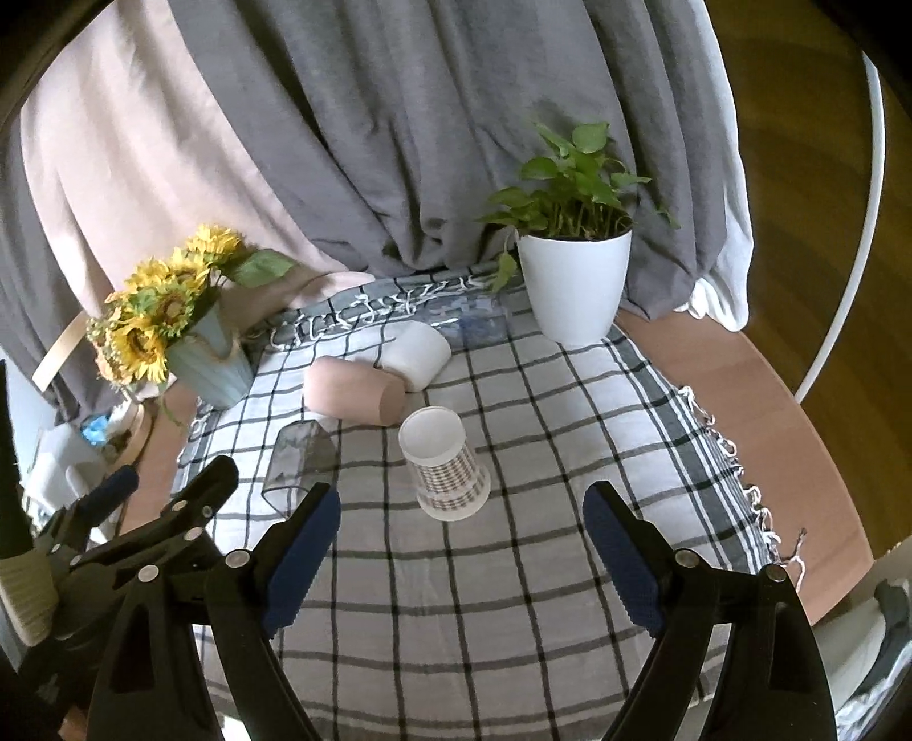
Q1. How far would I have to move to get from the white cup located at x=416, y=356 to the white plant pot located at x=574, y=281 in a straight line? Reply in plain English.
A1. Looks like 19 cm.

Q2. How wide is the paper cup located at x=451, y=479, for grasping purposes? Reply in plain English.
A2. 5 cm wide.

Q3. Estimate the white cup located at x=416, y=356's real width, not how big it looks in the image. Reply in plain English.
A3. My estimate is 6 cm.

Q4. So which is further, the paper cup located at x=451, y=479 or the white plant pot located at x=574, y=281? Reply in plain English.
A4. The white plant pot is the farther one.

